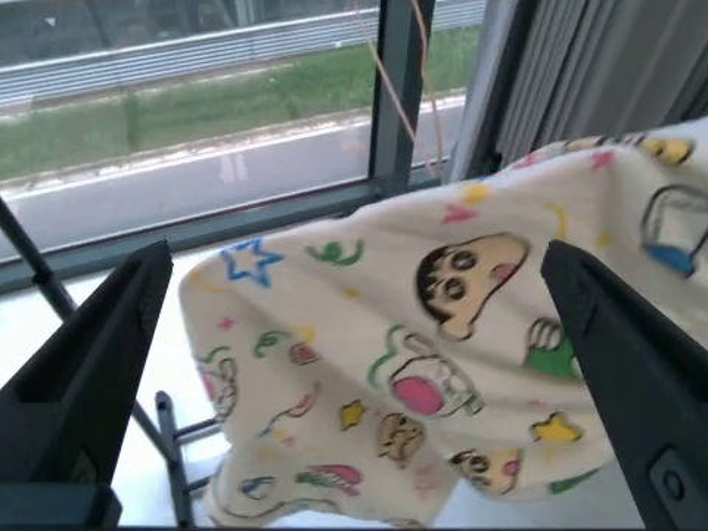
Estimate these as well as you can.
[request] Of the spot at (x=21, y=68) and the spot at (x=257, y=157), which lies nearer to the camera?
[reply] spot at (x=21, y=68)
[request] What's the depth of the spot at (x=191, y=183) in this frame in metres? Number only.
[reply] 1.6
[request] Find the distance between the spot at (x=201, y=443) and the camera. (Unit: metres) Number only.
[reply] 1.2
